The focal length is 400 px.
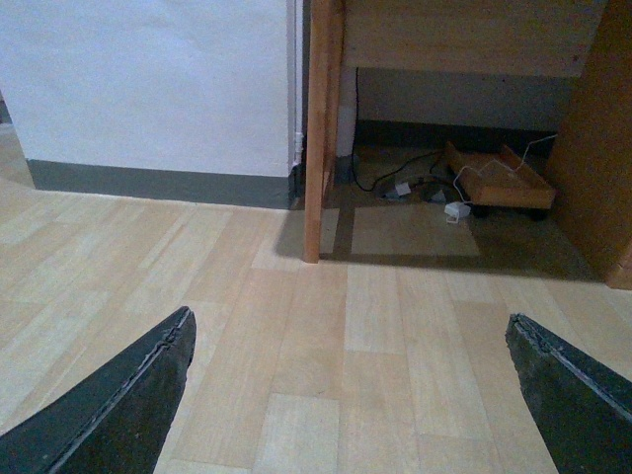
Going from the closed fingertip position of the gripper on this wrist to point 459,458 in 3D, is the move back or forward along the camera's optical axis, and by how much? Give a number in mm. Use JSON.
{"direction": "forward", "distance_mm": 497}

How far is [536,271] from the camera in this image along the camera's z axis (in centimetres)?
104.0

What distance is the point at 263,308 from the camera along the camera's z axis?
87.9 cm

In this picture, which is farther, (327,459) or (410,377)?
(410,377)

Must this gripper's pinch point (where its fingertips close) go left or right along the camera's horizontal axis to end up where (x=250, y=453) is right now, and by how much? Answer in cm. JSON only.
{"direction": "left", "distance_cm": 10.8}

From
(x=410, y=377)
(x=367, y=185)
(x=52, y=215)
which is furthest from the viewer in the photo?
(x=367, y=185)

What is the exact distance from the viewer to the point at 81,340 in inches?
30.68

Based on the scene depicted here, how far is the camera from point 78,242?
3.493 ft

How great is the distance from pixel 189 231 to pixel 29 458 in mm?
1127

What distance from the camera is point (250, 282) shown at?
37.41 inches

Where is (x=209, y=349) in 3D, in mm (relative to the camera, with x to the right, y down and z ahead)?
(-208, 211, 778)

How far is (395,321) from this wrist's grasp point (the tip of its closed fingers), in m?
0.789

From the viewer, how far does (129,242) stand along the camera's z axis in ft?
3.525

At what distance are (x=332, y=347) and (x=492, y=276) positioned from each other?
494 millimetres

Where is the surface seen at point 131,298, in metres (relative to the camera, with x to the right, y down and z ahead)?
(-0.414, 0.127, 0.886)

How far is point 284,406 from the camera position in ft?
2.199

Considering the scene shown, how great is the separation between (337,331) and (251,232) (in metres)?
0.448

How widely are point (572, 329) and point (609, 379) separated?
0.940m

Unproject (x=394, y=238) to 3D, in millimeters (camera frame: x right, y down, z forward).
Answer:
(232, -12, 1158)

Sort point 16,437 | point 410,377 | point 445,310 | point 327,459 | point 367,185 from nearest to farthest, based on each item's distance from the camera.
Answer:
1. point 16,437
2. point 327,459
3. point 410,377
4. point 445,310
5. point 367,185

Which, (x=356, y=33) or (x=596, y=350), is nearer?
(x=596, y=350)

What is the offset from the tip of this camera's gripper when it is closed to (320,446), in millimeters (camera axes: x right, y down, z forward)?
(-1, 298, 510)

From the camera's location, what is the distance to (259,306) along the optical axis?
34.73 inches

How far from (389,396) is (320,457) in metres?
0.166

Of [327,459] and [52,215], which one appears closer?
[327,459]

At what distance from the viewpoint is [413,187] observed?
1.472 m

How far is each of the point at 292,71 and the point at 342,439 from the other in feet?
2.817
